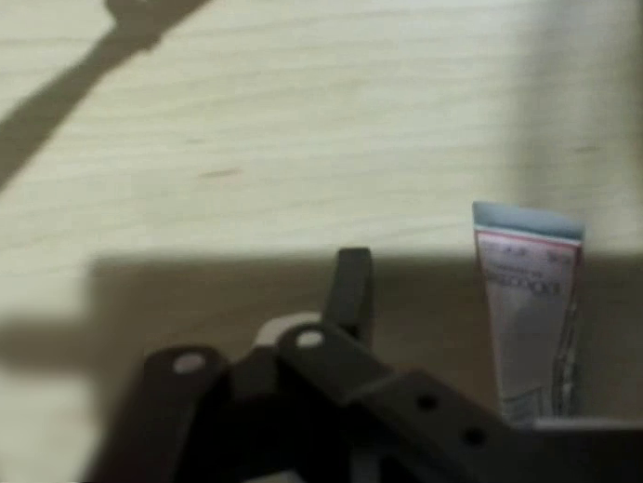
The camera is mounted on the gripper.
(1) Please determine how far apart point <472, 109> and point <300, 84> are. Report lengths in cm. Roughly is fine.
Solution: ~4 centimetres
(2) How far is point <234, 230> from where the picture was taken? Report lengths in cm. Roughly is fine.
Solution: ~17 centimetres
(3) Does the gap between the lens and point <587, 219> exceed 9 centimetres?
Solution: yes
